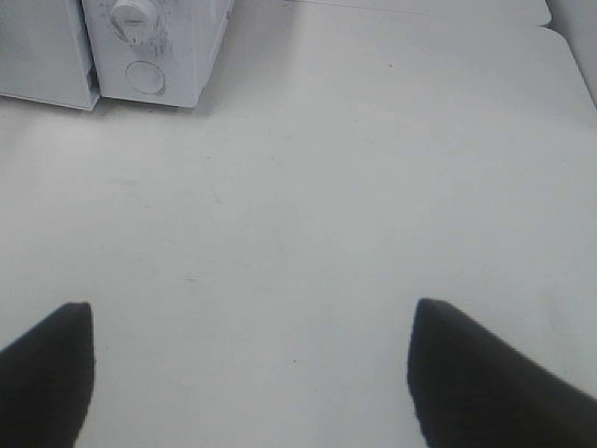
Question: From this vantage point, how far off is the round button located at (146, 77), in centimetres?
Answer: 50.1 cm.

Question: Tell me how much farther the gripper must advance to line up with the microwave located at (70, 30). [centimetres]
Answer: 39.6 cm.

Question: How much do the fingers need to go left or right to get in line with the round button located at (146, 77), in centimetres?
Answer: 8.8 cm left.

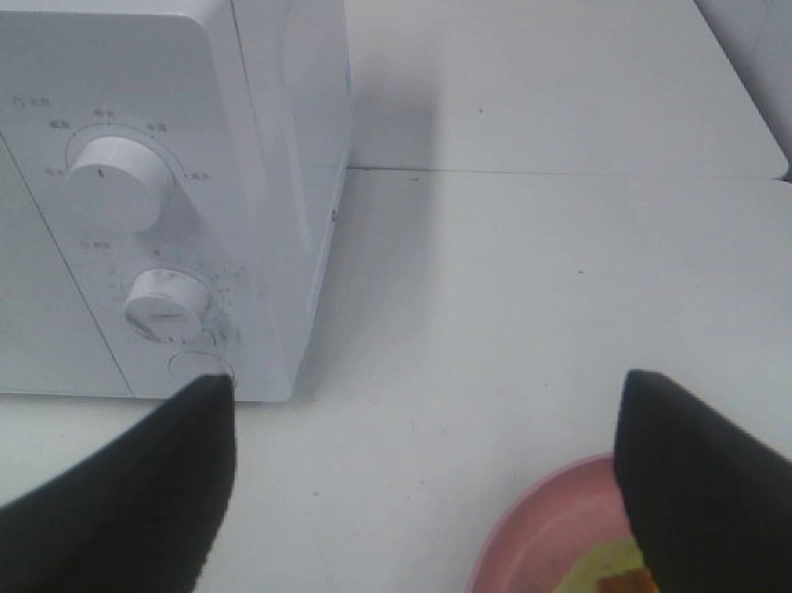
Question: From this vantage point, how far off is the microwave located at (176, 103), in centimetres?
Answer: 25.7 cm.

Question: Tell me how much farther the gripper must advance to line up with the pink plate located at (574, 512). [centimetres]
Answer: 17.4 cm.

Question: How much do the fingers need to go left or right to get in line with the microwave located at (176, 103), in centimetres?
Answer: 9.3 cm left.

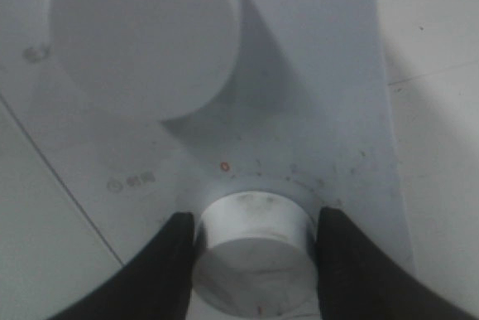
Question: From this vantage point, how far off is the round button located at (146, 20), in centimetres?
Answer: 7.7 cm.

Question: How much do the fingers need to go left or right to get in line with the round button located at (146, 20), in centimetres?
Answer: 2.0 cm left.

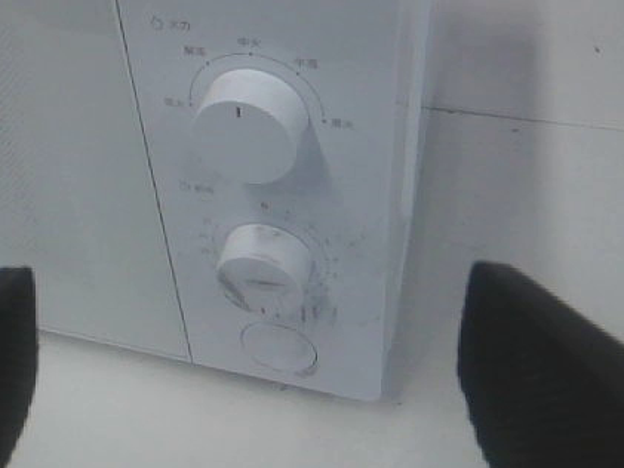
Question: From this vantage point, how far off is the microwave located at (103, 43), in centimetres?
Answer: 25.7 cm.

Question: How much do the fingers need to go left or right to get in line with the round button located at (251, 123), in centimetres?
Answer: 0.3 cm right.

